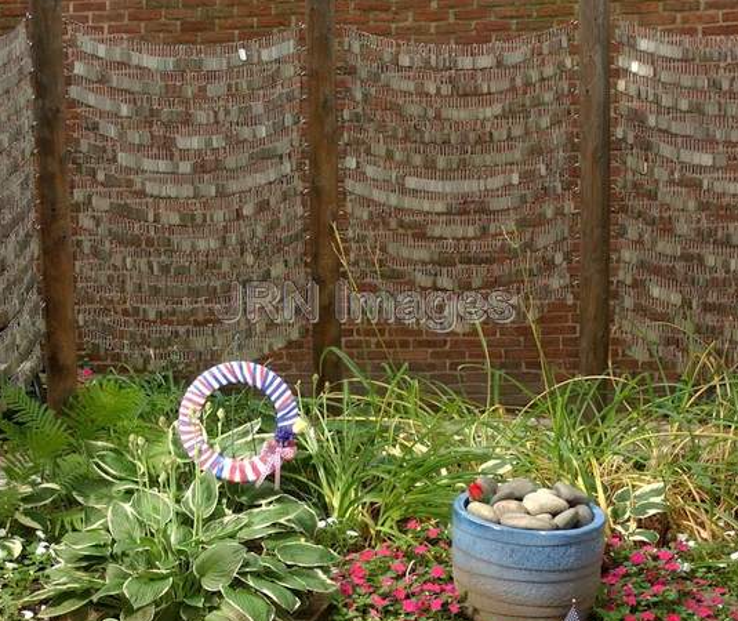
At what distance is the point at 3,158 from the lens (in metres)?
5.43

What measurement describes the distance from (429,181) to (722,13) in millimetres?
2195

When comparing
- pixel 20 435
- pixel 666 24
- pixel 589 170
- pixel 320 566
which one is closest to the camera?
pixel 320 566

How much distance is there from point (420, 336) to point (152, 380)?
1.93 m

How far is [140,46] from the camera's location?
6136 millimetres

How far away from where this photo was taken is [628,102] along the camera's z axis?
5.63m

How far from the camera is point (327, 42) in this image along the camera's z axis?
5.10m

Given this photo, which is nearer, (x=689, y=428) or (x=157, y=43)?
(x=689, y=428)

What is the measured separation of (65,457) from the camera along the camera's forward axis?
4309 mm

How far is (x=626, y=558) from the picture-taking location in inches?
153

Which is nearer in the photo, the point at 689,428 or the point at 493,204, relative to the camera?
the point at 689,428

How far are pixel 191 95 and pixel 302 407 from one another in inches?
62.6

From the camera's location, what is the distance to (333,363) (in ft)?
17.1

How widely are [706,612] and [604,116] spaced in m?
2.33

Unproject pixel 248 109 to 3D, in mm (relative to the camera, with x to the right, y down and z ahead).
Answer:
(-554, -926, 5539)

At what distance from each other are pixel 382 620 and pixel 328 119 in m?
2.32

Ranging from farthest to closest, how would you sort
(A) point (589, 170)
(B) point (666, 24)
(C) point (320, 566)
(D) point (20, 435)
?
1. (B) point (666, 24)
2. (A) point (589, 170)
3. (D) point (20, 435)
4. (C) point (320, 566)

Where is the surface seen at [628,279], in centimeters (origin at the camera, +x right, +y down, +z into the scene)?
(122, -15, 564)

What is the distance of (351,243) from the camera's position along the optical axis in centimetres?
583

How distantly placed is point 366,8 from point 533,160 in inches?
71.4

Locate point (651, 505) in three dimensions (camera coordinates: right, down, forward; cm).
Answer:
(94, 65, 401)

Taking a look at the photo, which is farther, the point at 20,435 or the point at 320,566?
the point at 20,435

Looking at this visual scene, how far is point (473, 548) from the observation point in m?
3.46
